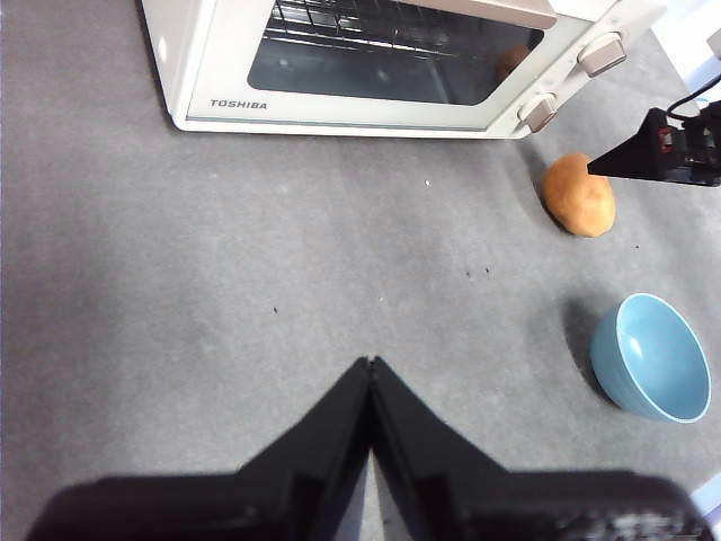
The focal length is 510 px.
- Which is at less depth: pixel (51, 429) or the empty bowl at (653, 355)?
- Pixel (51, 429)
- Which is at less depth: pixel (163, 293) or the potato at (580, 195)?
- Pixel (163, 293)
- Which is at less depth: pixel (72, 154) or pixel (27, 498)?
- Pixel (27, 498)
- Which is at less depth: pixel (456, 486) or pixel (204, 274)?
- Pixel (456, 486)
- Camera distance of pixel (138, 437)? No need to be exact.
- 0.30 m
